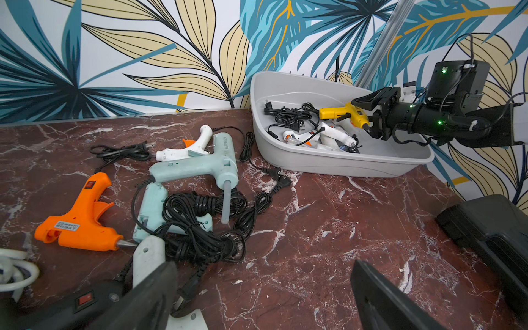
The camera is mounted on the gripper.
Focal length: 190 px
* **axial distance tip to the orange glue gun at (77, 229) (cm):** 12.8
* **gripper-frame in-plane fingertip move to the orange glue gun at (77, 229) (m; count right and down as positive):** [-0.258, 0.104]
